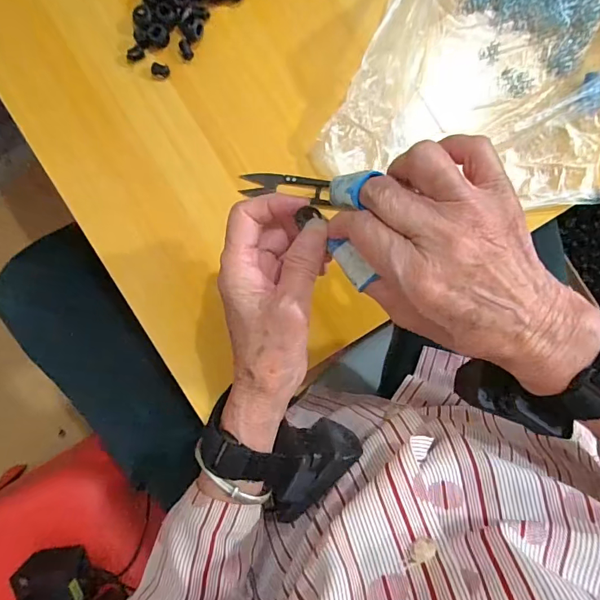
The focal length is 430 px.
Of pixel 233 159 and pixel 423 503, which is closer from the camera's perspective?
pixel 423 503

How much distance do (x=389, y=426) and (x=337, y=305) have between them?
10.3 centimetres

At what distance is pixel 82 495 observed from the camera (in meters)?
0.694

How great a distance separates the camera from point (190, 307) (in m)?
0.366

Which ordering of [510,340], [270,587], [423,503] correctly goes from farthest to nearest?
[270,587] → [423,503] → [510,340]

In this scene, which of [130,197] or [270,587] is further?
[130,197]

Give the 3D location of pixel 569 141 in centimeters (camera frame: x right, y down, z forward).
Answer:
(21.0, -12.4, 34.2)

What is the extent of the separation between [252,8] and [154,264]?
0.733ft

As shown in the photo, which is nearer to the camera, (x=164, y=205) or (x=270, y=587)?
(x=270, y=587)

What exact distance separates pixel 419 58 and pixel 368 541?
34.7cm

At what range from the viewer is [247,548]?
0.275 m

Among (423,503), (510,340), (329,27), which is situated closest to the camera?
(510,340)

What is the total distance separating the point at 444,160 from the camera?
20.2cm

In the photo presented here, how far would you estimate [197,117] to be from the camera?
35.6cm

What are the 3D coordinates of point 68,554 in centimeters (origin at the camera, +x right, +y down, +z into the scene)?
(-29.5, 32.4, 55.6)

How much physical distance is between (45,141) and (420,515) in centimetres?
39.1

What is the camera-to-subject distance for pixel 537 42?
0.346 m

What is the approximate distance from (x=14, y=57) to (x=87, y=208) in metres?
0.139

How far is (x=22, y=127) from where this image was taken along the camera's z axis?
0.357 metres

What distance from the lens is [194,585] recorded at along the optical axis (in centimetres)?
25.7

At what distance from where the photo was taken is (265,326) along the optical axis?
241mm

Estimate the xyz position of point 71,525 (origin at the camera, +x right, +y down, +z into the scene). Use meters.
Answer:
(-0.352, 0.348, 0.672)

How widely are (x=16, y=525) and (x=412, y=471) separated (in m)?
0.643
